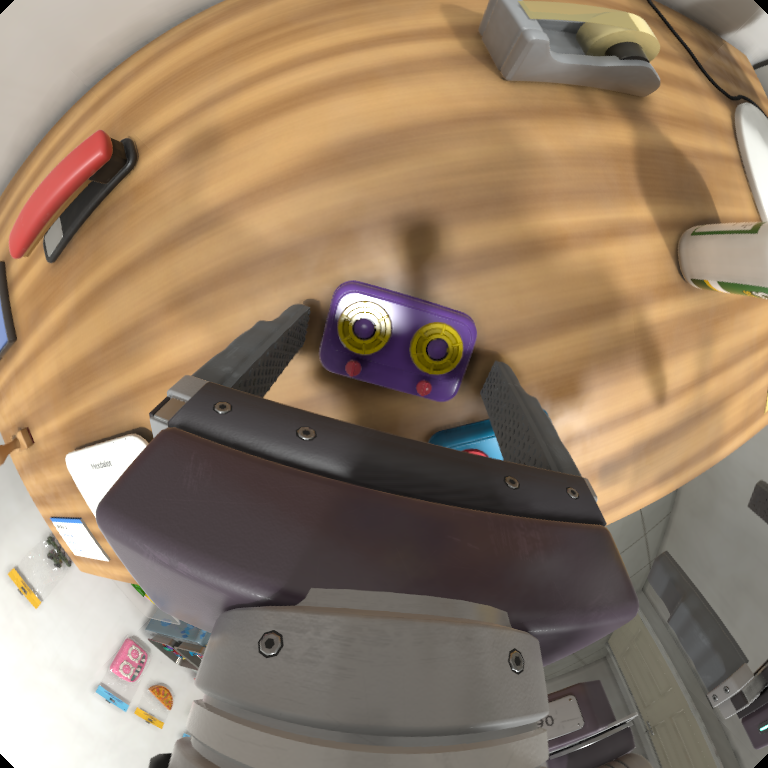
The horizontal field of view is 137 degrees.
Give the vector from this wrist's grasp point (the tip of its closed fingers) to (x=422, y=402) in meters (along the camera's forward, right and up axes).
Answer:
(0.030, 0.017, -0.031)

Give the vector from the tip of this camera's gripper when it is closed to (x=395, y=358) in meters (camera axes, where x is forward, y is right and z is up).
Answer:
(0.004, -0.002, -0.004)

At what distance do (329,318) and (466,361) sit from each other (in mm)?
86

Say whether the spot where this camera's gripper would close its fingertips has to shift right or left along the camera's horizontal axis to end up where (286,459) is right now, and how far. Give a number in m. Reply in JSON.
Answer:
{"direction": "left", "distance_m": 0.028}

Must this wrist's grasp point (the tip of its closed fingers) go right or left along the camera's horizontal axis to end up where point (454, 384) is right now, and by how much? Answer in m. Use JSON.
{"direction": "right", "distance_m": 0.034}

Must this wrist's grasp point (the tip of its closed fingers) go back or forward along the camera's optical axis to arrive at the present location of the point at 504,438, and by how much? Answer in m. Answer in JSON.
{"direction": "back", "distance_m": 0.041}

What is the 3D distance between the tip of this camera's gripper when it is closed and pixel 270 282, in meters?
0.10

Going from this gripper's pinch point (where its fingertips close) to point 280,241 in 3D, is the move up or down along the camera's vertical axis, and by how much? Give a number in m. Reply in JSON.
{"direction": "up", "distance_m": 0.072}

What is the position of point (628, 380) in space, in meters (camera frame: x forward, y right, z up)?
(0.207, 0.198, 0.003)

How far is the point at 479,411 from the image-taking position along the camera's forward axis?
0.709 feet

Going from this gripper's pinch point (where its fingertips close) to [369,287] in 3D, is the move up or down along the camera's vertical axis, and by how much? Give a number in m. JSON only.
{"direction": "up", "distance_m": 0.038}

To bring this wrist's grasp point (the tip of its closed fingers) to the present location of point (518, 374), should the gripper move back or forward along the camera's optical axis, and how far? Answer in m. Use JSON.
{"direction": "forward", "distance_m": 0.023}

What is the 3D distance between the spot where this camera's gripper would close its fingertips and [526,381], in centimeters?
9.5

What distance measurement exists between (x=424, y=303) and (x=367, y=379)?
57 millimetres

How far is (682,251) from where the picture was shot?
164 millimetres

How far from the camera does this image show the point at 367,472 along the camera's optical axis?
0.210ft

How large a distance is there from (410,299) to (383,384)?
54mm

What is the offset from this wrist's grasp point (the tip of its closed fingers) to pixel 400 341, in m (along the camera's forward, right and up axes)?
(0.001, 0.000, 0.006)

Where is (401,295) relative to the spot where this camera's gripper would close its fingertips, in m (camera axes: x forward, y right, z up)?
(0.003, 0.001, 0.034)

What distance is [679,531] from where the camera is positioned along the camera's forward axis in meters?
1.12
